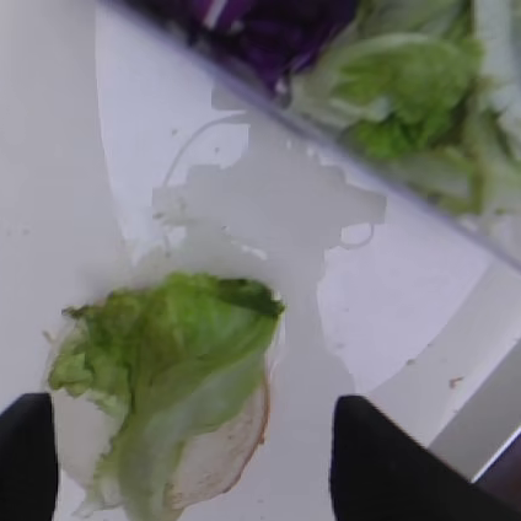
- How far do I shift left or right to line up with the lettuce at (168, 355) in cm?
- 0.9 cm left
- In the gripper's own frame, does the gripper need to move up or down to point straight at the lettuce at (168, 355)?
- down
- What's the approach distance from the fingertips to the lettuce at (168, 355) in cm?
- 9.6 cm
